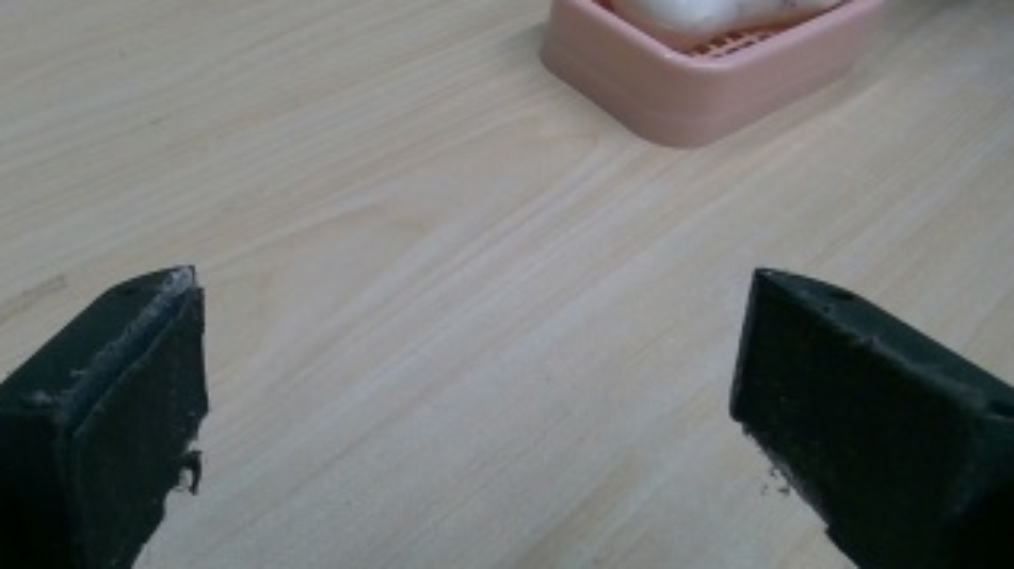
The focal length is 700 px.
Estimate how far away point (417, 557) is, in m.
0.161
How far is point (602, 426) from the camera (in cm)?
18.4
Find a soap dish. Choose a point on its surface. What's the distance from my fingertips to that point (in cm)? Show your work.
Where the fingertips would meet: at (468, 308), depth ≈ 11.4 cm
Soap dish: at (695, 97), depth ≈ 24.5 cm
Ahead = object depth − fingertip depth = 24.5 − 11.4 = 13.1 cm
Right of the fingertips ≈ 9.2 cm
Down from the fingertips ≈ -6.6 cm
Straight-line distance = √(ahead² + right² + down²) = √(13.1² + 9.2² + (-6.6)²) = 17.3 cm
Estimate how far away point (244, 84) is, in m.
0.279
